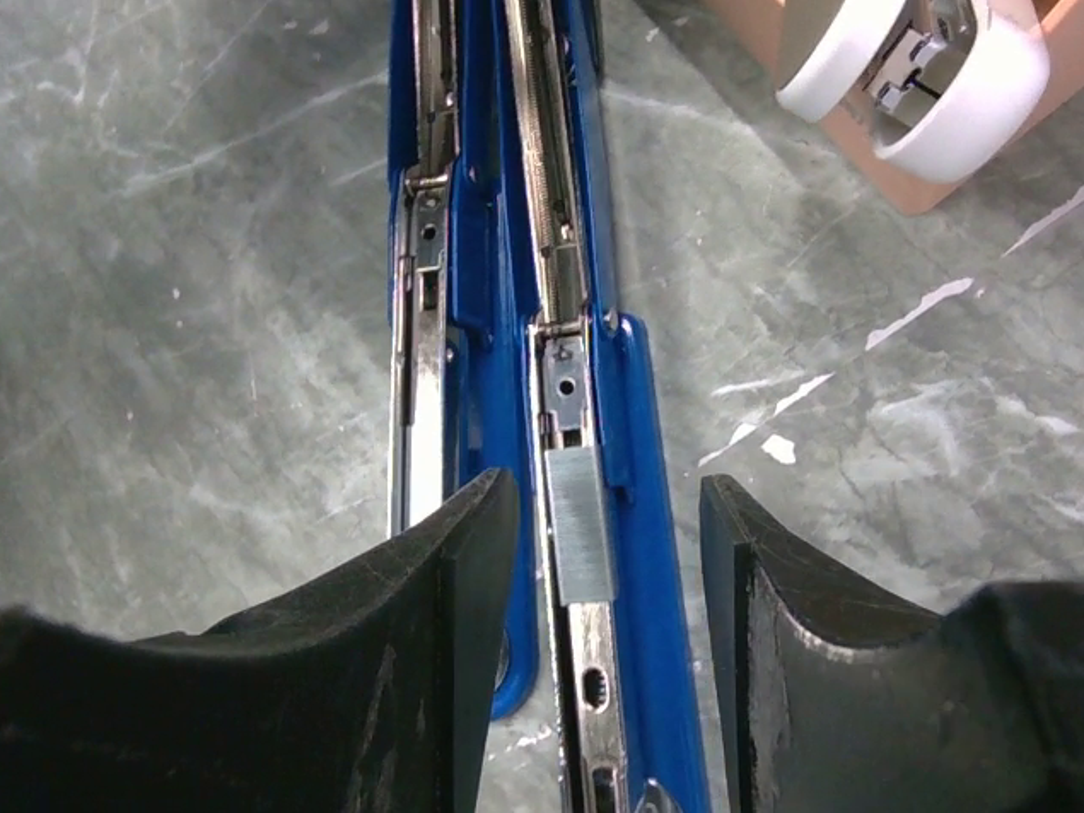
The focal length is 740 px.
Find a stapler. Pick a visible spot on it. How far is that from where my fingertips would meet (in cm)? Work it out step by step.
Where the fingertips would meet: pixel (607, 492), depth ≈ 14.9 cm
Stapler: pixel (932, 60), depth ≈ 12.2 cm
Ahead = object depth - fingertip depth = 12.2 - 14.9 = -2.7 cm
Right of the fingertips ≈ 5.5 cm
Down from the fingertips ≈ -7.5 cm
Total distance = √(ahead² + right² + down²) = √((-2.7)² + 5.5² + (-7.5)²) = 9.7 cm
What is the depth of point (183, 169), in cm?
25.6
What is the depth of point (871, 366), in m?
0.189
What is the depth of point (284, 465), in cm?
23.2
